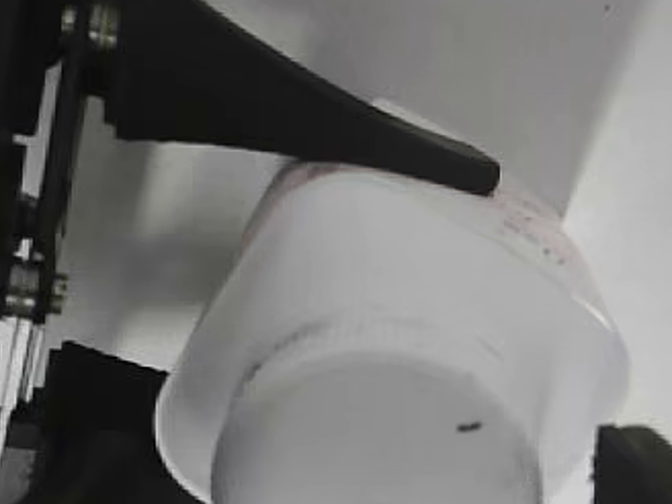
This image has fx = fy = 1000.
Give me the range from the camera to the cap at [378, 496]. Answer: approximately 11.0 cm
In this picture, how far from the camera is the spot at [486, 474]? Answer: approximately 10.9 cm
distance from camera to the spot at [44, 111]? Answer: approximately 16.1 cm
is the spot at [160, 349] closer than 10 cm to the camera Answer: no
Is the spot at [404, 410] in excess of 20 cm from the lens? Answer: no
